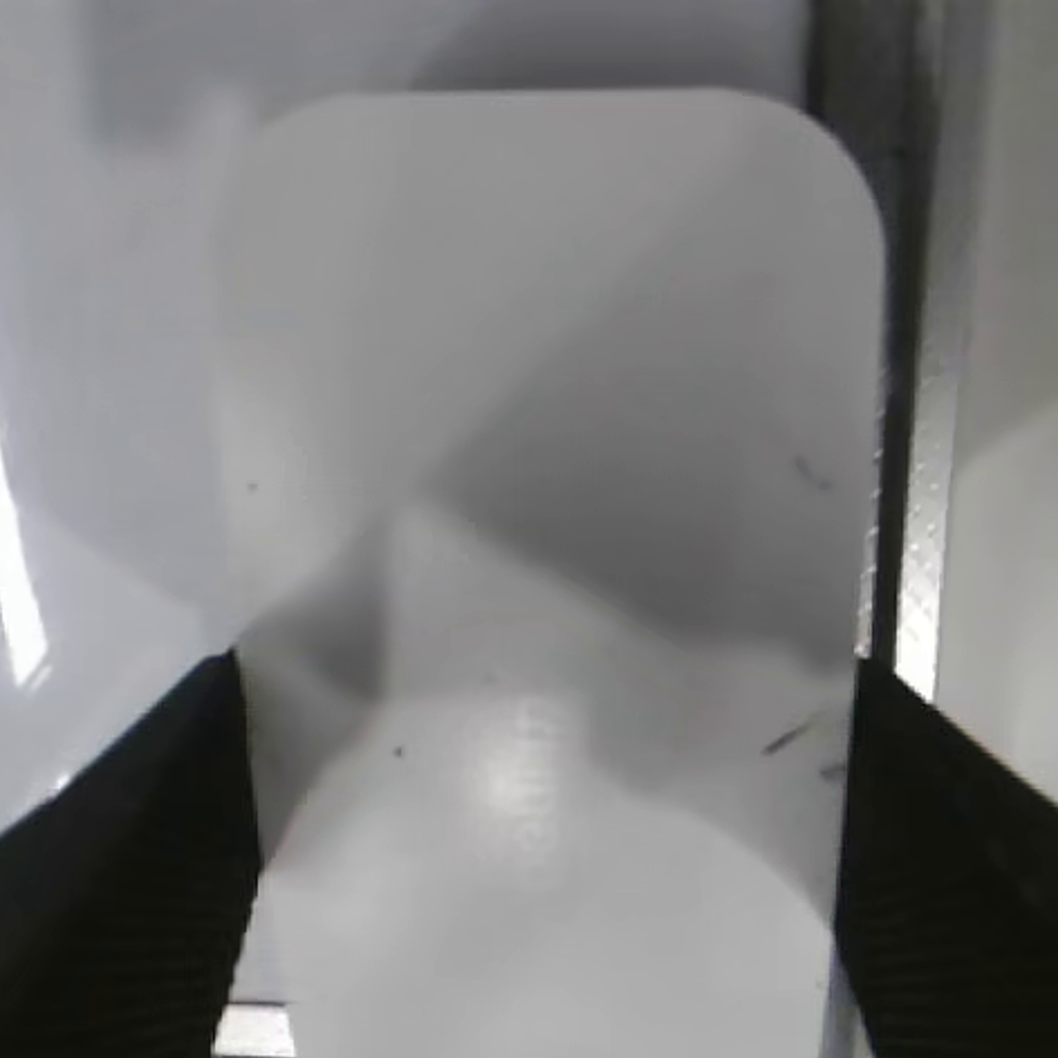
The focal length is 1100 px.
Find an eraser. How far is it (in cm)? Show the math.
Pixel: (545, 541)
Endpoints: (247, 582), (859, 582)
Size in pixels = 859 - 247 = 612 px
Actual size ≈ 6.0 cm
Depth = focal length × actual size / size in pixels = 1100 × 6.0 / 612 = 10.8 cm
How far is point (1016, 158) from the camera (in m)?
0.129
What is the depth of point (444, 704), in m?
0.111
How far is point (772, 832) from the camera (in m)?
0.113
